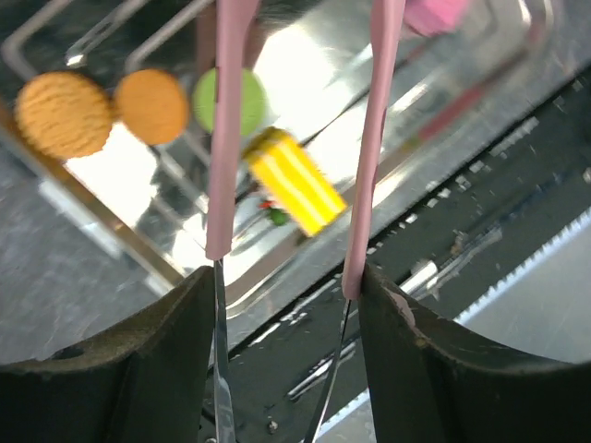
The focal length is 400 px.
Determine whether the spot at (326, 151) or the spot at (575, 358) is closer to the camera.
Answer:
spot at (326, 151)
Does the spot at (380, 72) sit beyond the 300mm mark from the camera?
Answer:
No
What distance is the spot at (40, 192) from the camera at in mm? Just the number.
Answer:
243
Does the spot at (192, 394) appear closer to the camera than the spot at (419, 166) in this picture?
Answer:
Yes
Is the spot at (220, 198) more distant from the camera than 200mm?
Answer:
No
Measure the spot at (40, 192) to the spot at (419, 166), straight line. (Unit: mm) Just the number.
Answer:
261
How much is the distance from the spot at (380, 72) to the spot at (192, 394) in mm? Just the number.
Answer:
108
